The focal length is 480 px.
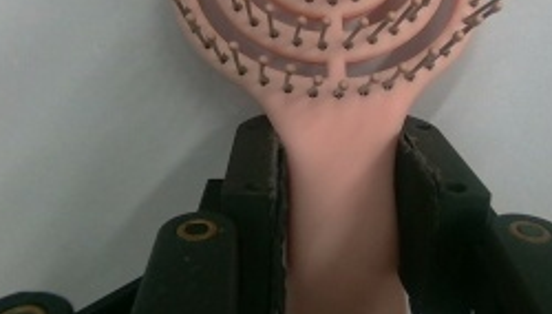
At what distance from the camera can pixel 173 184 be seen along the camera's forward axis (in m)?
0.116

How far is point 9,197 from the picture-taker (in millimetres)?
117

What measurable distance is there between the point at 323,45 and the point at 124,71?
0.055m

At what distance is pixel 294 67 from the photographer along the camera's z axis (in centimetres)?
8.4

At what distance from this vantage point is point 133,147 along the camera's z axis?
0.116 meters

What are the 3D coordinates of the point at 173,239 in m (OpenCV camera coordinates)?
(-0.015, 0.012, 0.070)

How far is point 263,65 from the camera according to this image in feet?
0.279

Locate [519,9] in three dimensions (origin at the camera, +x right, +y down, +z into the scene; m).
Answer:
(0.059, -0.036, 0.112)

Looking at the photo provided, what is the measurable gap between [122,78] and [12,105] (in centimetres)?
2.8

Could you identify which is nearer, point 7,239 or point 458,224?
point 458,224

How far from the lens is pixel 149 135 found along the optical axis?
116 millimetres

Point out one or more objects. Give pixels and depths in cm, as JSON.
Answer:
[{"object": "brush handle", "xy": [338, 224], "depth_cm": 8.6}]

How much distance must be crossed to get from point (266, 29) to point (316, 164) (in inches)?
1.02

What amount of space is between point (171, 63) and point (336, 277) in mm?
64

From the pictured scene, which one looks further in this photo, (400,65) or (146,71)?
(146,71)

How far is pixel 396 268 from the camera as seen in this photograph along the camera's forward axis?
0.087m

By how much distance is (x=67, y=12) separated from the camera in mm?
116

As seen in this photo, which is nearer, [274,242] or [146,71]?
[274,242]
